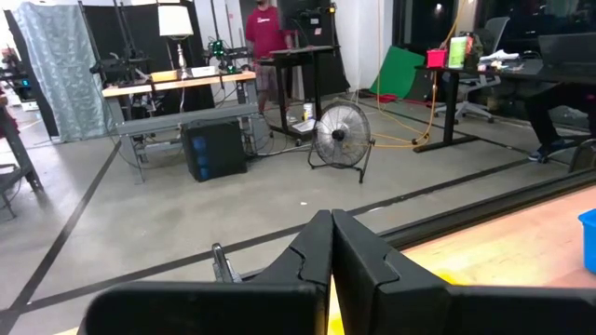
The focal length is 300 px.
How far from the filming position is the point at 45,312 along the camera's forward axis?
138.9 cm

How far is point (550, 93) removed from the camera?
209.4cm

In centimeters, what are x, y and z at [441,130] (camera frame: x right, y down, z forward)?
(149.3, -42.4, 317.5)

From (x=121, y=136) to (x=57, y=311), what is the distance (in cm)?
142.7

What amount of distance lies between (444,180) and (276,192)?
49.07 inches

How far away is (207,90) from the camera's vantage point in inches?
108.89

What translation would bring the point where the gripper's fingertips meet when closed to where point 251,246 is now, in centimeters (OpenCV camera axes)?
(-28.7, 40.9, 160.1)

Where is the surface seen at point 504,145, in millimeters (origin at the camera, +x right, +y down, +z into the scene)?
(1857, -230, 2726)

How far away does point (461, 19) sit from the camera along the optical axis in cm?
350.7

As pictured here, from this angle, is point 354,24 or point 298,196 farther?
point 354,24

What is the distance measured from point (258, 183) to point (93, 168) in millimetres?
1855

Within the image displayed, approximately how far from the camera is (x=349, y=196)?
2.108 meters

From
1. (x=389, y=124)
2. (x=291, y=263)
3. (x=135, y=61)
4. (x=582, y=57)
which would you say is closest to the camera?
(x=291, y=263)

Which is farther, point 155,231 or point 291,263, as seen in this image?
point 155,231

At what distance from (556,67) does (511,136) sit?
51.81 inches

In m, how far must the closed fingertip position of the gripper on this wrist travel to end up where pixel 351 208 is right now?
1.896

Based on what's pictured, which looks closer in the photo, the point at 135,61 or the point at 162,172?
the point at 135,61

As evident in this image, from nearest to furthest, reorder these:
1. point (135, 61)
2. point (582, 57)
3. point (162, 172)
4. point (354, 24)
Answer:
point (582, 57)
point (135, 61)
point (162, 172)
point (354, 24)

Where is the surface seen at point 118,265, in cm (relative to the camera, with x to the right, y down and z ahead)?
(-100.4, 52.4, 164.7)

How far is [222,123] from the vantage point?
2.431m

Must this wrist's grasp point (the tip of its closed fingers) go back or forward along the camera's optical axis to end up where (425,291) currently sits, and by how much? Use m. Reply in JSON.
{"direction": "back", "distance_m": 0.068}

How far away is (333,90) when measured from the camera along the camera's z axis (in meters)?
4.851

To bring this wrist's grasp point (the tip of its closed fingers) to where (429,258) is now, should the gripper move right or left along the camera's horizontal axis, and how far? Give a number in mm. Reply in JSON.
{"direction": "right", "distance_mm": 134}

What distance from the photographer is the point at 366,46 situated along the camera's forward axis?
4.561 m

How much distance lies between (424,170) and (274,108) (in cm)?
197.4

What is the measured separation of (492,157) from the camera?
2.511m

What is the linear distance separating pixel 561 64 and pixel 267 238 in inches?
80.46
